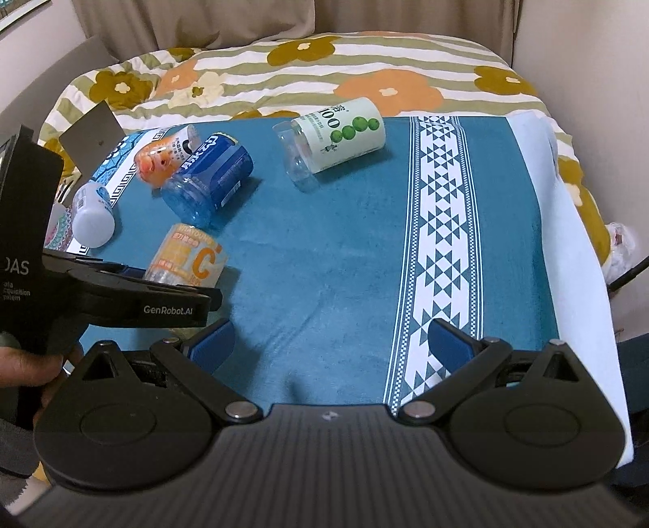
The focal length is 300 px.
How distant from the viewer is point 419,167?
30.6 cm

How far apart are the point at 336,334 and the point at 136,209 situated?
11.94 inches

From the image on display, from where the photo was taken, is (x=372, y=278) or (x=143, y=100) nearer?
(x=372, y=278)

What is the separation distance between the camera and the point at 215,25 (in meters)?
1.169

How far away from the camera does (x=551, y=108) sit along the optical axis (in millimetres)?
760

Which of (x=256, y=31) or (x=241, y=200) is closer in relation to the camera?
(x=241, y=200)

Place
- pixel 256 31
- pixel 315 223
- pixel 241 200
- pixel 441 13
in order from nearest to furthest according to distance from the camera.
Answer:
pixel 315 223 → pixel 241 200 → pixel 441 13 → pixel 256 31

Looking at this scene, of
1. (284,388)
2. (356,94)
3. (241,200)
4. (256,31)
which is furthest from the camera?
(256,31)

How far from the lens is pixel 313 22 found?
981 millimetres

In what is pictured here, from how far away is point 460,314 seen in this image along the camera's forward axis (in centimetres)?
21.6

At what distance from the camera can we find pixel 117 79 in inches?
37.57

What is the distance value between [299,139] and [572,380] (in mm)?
284

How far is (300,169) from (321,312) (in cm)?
15.8

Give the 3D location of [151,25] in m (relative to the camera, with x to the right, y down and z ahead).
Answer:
(-0.947, -1.195, 1.068)

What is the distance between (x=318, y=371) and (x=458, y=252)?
0.152 meters

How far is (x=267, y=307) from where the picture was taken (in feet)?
0.797

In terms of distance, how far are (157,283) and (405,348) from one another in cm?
17.3

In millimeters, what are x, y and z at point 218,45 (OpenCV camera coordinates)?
(-585, -1079, 1263)

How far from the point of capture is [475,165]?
0.299 m

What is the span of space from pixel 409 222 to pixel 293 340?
0.145m

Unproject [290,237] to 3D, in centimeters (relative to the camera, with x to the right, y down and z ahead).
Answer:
(-3.5, -1.1, 27.8)

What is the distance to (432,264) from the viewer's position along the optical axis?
244 mm

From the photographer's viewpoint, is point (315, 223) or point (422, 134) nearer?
point (315, 223)
